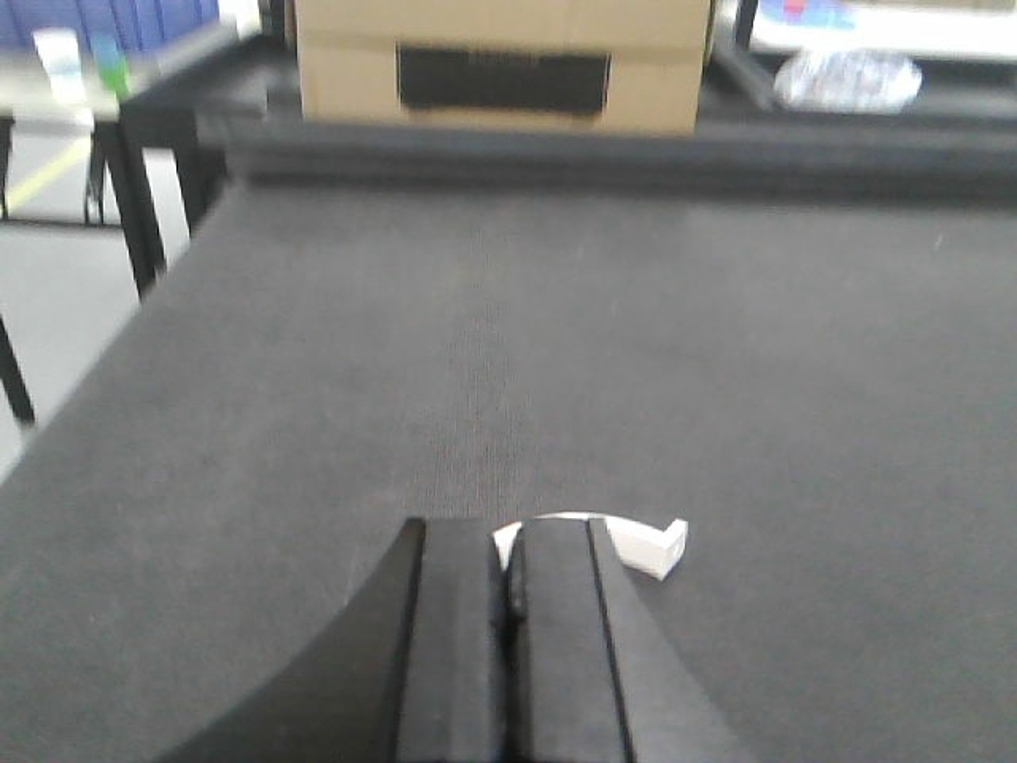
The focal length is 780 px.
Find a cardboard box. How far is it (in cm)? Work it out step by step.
Pixel: (502, 64)
Edge pixels: (301, 67), (699, 67)
Size in the image = 699 - 301 = 398 px
Real size ≈ 45.8 cm
Distance from the camera = focal length · real size / size in the image = 780 · 45.8 / 398 = 89.8 cm
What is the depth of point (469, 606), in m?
0.09
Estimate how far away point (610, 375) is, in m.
0.63
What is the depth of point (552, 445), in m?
0.55
